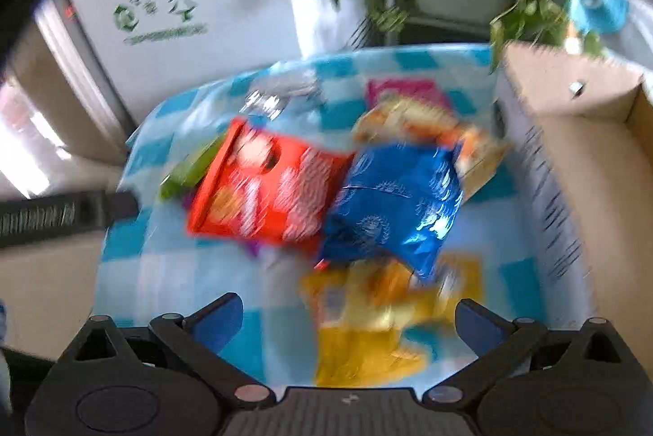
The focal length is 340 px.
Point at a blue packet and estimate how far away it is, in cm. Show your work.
Position in the image: (398, 201)
Edges: (337, 195), (454, 218)
Size in pixels = sqrt((454 - 337)^2 + (218 - 195)^2) = 119 px
Real size ≈ 6.9 cm
Depth = focal length * real size / size in pixels = 340 * 6.9 / 119 = 19.7 cm
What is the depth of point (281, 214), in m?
0.210
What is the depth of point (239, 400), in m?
0.052
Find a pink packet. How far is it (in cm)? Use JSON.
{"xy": [423, 89], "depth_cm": 33.2}
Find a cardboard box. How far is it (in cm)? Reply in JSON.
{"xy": [623, 215], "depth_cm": 22.3}
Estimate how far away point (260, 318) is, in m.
0.215
